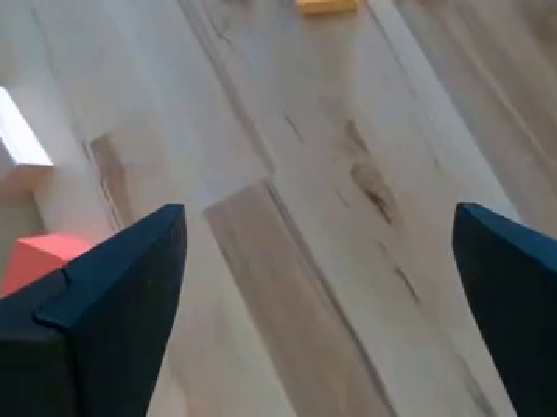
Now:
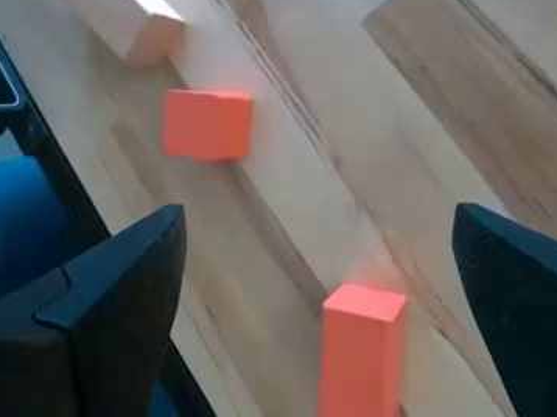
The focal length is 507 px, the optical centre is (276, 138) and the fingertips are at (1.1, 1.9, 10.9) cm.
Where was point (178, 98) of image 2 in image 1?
[24, 249]
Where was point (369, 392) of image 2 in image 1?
out of view
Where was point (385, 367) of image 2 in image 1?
out of view
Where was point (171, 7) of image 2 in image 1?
[43, 148]
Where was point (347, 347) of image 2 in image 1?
out of view
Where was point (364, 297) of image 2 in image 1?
out of view
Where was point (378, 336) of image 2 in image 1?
out of view
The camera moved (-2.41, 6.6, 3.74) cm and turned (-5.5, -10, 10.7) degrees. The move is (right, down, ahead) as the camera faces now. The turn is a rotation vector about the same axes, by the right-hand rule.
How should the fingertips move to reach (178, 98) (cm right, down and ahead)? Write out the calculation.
Match in image 1: (24, 249)
Lens distortion: small
Without the rotation = (24, 249) rotated by (5.5, 10, -10.7) degrees = (148, 227)
Shift in y = 227 - 98 = 129 px
Pixels from centre = 227 - 138 = 89 px
Depth = (focal length * move down - pixels from centre * move ahead) / shift = (507 * 6.6 - 89 * 3.74) / 129 = (3346.2 - 332.86) / 129 = 3013.34 / 129 = 23.4 cm
Right of the camera = (x - centre x) * depth / focal length = (178 - 276) * 23.4 / 507 = -4.5 cm
Down from the camera = (y - centre y) * depth / focal length = (98 - 138) * 23.4 / 507 = -1.8 cm
Offset = (right, down, depth) - fingertips = (-4.5, -1.8, 23.4) - (1.1, 1.9, 10.9) = (-5.6, -3.7, 12.5) cm
Would the fingertips close on that exact spot? no
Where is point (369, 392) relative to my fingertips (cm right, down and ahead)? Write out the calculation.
Match in image 1: out of view, so can't triangulate
Depth by eye ≈ 19.7 cm
Right of the camera = (x - centre x) * depth / focal length = (369 - 276) * 19.7 / 507 = 3.6 cm
Down from the camera = (y - centre y) * depth / focal length = (392 - 138) * 19.7 / 507 = 9.9 cm
Offset = (right, down, depth) - fingertips = (3.6, 9.9, 19.7) - (1.1, 1.9, 10.9) = (2.5, 8.0, 8.8) cm
Would the fingertips close on that exact spot? no
